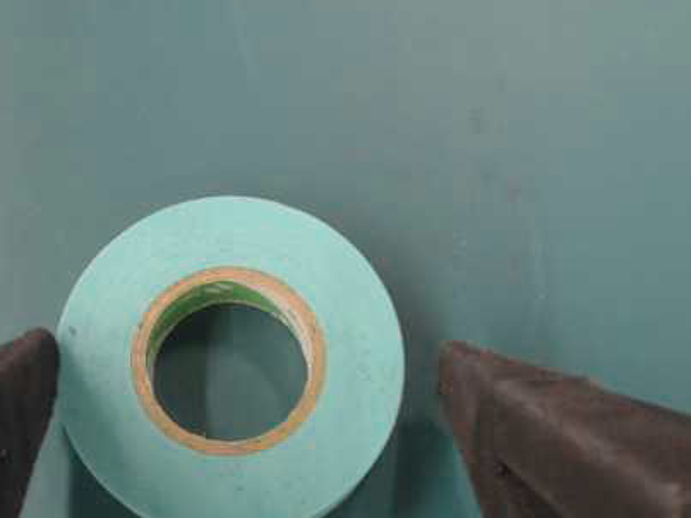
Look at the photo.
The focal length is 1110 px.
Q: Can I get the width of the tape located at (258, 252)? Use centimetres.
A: 5.3 centimetres
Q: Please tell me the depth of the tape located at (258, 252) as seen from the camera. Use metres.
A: 0.175 metres
